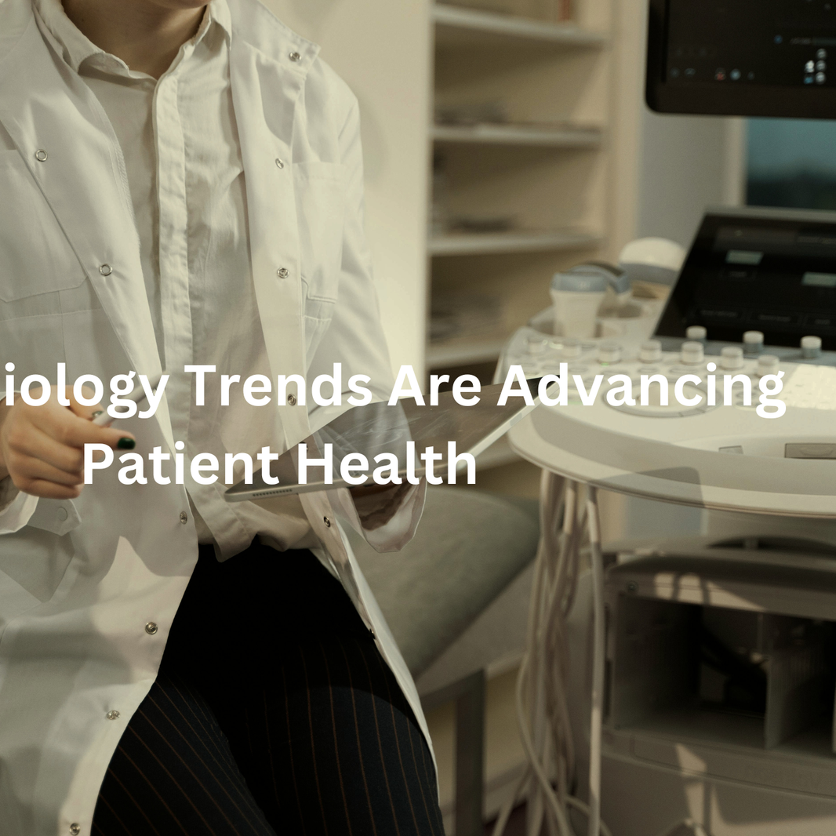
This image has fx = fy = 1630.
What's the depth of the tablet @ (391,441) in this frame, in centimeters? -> Roughly 114.7 centimeters from the viewpoint.
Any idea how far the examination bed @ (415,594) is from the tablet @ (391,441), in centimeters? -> About 64.2 centimeters.
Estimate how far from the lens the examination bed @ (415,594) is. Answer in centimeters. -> I'd estimate 176.1 centimeters.
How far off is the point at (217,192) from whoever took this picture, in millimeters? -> That's 1297 millimeters.
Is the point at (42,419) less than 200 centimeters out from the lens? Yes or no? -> yes
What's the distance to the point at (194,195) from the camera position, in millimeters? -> Somewhere near 1297 millimeters.
